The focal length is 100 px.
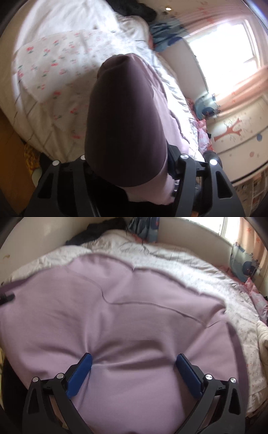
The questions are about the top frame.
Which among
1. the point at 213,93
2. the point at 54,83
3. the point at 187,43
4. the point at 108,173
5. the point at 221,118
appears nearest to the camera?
the point at 108,173

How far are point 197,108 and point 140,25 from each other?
126.8 cm

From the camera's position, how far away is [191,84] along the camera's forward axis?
1.217 metres

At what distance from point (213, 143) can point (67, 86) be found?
6.633ft

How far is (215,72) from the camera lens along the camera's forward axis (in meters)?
1.079

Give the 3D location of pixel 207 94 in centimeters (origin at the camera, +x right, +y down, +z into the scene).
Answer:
(105.8, -24.6, 121.2)

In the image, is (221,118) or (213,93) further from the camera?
(221,118)

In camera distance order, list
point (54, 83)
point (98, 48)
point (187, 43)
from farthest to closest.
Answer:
point (187, 43) → point (98, 48) → point (54, 83)

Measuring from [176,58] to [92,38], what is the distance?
108.6 cm

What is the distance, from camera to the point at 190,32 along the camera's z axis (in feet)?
2.345

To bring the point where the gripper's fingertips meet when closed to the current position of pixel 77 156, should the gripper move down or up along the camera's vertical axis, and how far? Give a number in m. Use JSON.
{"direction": "down", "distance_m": 0.042}

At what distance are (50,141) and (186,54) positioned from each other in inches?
53.76

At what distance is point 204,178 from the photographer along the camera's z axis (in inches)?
2.37

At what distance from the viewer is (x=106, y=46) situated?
348 millimetres

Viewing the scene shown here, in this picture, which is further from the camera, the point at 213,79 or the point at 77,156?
the point at 213,79

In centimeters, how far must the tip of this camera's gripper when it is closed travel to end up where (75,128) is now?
10.7

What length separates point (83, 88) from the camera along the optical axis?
19.6 centimetres

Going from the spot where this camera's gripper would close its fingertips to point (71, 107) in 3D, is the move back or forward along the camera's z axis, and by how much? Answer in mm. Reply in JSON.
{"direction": "forward", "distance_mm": 34}

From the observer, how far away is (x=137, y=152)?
0.063 m

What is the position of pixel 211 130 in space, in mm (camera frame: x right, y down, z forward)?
(1434, 345, 1527)

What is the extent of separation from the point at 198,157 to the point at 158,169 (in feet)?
2.928

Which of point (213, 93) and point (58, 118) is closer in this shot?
point (58, 118)

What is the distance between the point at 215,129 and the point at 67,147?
6.898ft

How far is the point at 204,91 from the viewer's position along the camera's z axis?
1.228m

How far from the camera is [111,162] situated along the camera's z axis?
61 millimetres

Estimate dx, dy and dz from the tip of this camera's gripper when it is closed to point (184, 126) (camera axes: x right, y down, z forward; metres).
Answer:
(0.460, 0.103, 0.728)

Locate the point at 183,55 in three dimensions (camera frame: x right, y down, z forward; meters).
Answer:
(0.584, -0.666, 1.002)
